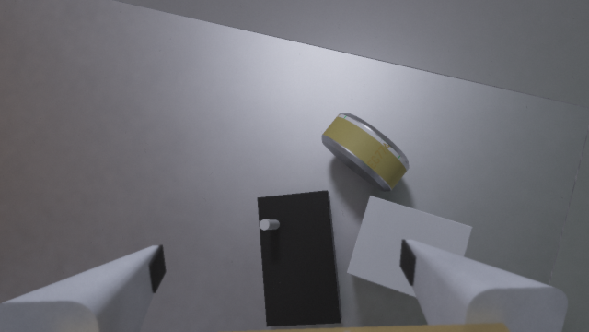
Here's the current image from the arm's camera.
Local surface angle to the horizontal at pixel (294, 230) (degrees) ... 0
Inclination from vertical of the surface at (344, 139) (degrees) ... 67
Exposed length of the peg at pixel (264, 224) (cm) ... 4.4
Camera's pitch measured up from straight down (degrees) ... 13
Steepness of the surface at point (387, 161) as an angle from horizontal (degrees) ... 37
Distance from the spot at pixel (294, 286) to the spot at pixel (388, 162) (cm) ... 15.6
